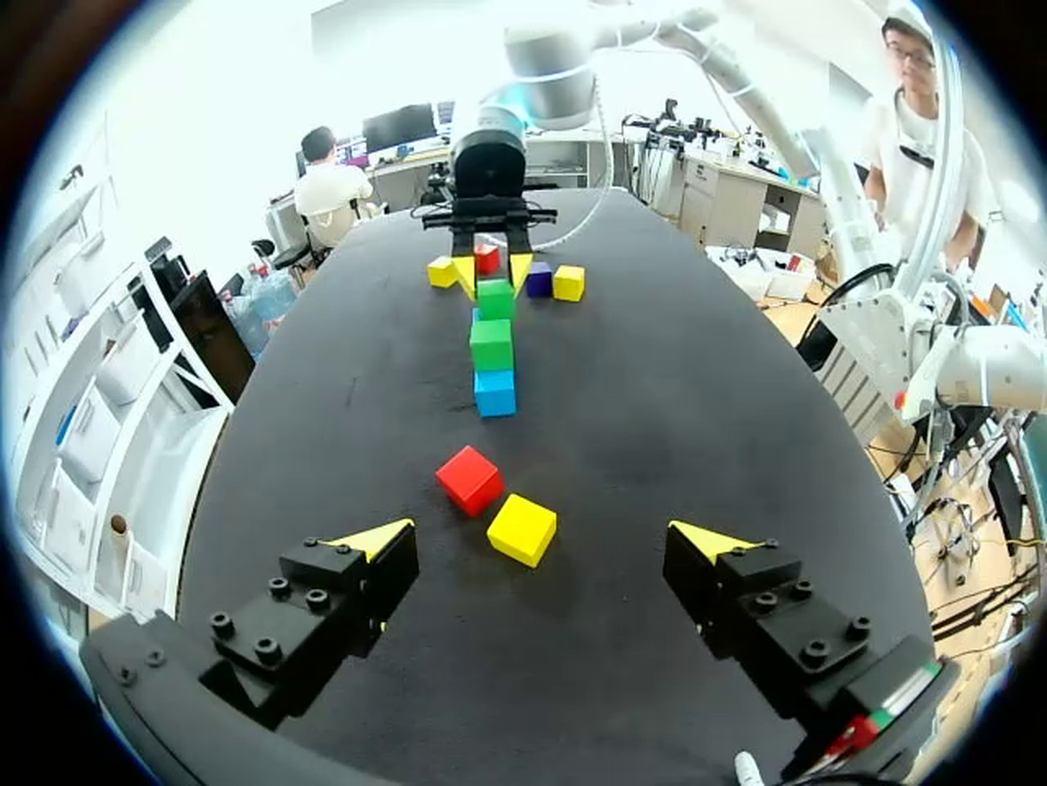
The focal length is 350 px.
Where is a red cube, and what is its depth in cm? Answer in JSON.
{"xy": [470, 478], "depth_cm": 21.5}
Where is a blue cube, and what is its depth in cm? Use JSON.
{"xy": [493, 385], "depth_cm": 26.5}
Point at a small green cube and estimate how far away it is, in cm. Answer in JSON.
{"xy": [496, 295], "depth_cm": 27.4}
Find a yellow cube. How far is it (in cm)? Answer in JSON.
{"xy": [521, 531], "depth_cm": 19.1}
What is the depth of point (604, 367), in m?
0.32
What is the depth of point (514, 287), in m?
0.29
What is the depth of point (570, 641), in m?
0.17
